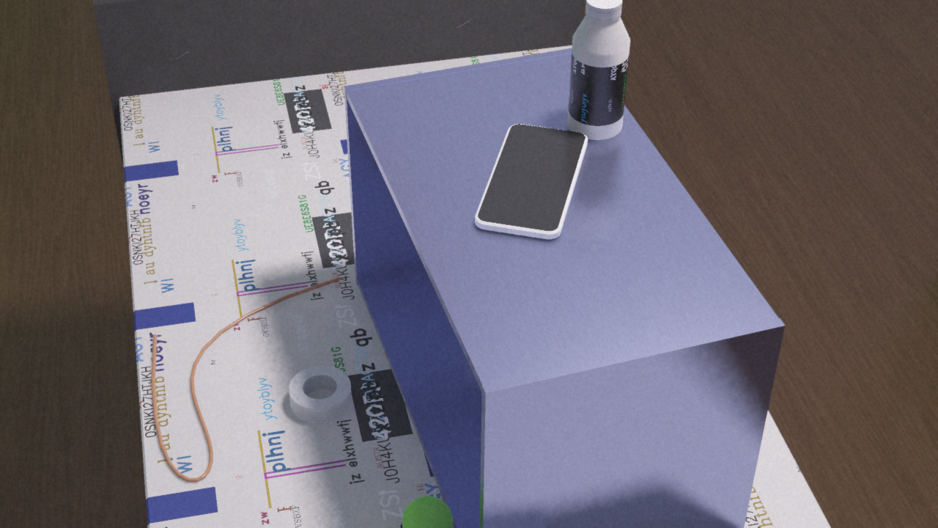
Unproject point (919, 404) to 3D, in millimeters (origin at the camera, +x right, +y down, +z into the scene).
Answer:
(747, 233, 2356)

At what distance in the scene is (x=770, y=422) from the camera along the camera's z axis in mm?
1321

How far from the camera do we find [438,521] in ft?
3.878

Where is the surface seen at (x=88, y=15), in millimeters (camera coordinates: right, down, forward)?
(-885, -576, 3302)

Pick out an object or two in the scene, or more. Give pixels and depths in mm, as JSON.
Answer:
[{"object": "phone", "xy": [532, 182], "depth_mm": 1193}, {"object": "bottle", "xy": [599, 71], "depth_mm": 1209}]

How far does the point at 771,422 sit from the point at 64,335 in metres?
1.514

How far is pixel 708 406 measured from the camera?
110.3 cm

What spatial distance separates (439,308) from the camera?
4.681 feet

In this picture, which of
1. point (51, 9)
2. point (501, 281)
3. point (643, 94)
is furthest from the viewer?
point (51, 9)

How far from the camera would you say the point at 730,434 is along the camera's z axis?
1.134 metres

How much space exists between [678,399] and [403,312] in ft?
1.342

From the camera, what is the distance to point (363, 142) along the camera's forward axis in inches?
53.33

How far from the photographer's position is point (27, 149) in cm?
289.4

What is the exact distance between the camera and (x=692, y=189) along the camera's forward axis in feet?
9.199

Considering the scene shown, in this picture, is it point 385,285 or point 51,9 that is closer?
point 385,285

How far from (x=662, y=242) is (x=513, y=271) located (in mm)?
127

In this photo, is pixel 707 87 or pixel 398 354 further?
pixel 707 87

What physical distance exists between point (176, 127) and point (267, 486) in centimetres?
57.9
